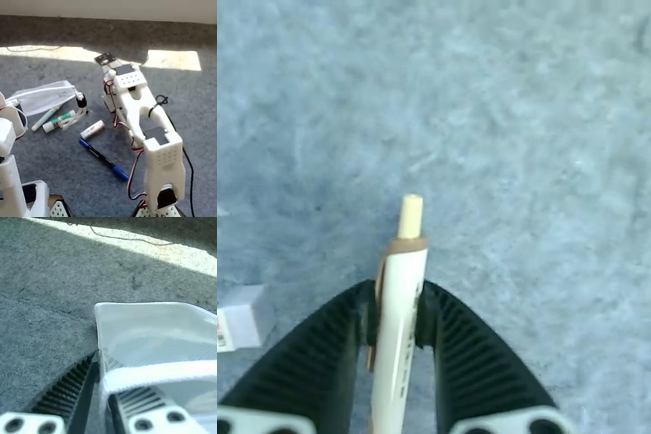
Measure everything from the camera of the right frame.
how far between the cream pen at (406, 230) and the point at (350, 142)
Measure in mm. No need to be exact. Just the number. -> 30
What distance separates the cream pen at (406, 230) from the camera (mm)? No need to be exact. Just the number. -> 121
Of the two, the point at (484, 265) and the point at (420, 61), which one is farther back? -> point at (484, 265)
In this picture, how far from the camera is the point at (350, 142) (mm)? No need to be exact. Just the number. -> 118
